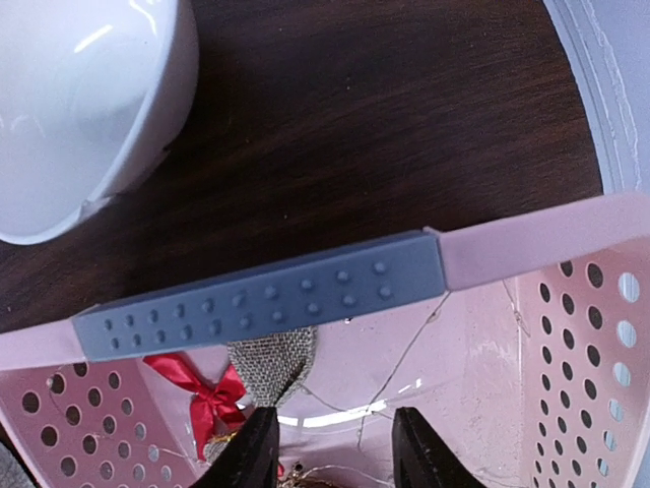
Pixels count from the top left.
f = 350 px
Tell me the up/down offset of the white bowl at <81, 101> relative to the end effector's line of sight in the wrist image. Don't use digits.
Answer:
up ten centimetres
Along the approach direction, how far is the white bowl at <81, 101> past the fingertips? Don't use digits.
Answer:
seven centimetres
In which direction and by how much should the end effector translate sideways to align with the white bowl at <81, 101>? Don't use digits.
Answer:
left eleven centimetres
